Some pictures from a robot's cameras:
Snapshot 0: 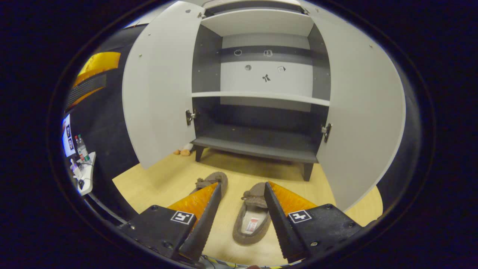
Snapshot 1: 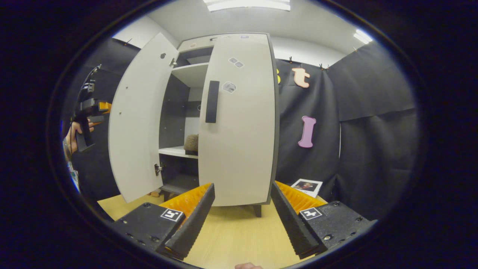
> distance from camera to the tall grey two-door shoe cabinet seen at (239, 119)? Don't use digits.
forty centimetres
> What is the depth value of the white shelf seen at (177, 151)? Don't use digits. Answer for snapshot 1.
forty-seven centimetres
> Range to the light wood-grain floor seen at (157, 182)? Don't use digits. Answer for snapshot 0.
thirty-six centimetres
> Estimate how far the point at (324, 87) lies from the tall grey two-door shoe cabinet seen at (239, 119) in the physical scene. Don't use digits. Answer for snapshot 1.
one hundred eleven centimetres
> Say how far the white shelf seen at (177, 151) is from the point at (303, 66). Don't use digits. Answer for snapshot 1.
one hundred forty-two centimetres
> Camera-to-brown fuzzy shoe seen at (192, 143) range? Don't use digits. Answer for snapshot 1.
forty centimetres
